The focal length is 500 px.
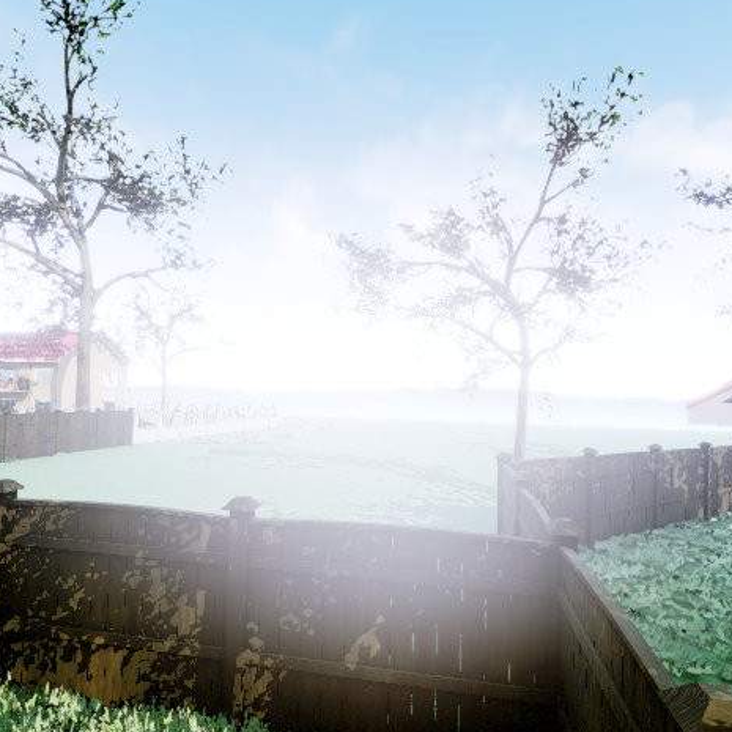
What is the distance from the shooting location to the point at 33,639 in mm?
5863

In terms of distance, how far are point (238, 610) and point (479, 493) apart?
17236 millimetres

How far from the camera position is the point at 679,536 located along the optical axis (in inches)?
555

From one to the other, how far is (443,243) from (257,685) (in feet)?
55.6

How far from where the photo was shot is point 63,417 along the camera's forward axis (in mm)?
28867

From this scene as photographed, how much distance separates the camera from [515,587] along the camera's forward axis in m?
4.91

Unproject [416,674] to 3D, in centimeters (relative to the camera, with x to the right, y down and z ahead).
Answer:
(51, 315, 502)

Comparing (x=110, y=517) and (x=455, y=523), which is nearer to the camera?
(x=110, y=517)

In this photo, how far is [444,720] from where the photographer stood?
497cm

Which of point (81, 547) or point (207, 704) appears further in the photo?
point (81, 547)

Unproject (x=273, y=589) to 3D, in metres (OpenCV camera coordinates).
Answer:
(-1.01, 2.45, 5.39)

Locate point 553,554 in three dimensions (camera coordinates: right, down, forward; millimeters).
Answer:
(1839, 1872, 4905)

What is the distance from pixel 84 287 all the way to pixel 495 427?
58661 mm

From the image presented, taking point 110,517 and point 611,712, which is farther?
point 110,517

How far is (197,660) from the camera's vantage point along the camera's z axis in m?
5.48

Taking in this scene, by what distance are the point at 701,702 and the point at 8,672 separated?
718cm

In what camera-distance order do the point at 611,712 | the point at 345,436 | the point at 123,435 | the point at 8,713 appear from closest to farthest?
the point at 611,712, the point at 8,713, the point at 123,435, the point at 345,436

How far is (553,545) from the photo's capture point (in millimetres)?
4881

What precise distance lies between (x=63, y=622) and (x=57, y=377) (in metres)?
49.7

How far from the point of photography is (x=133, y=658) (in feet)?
18.4

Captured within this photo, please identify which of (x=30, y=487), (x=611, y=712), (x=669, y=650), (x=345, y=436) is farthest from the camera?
(x=345, y=436)

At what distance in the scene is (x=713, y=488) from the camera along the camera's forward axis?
17.1 m

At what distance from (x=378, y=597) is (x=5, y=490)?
461 cm
